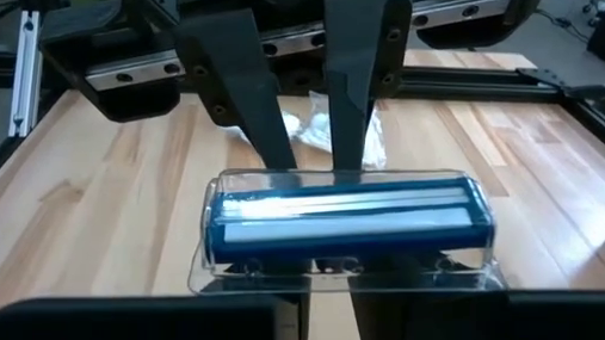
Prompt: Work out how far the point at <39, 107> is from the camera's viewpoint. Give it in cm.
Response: 47.1

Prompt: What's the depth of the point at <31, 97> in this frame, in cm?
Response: 44.7

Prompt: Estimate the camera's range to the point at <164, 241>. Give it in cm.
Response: 34.0

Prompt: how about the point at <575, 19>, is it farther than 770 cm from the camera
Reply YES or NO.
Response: NO

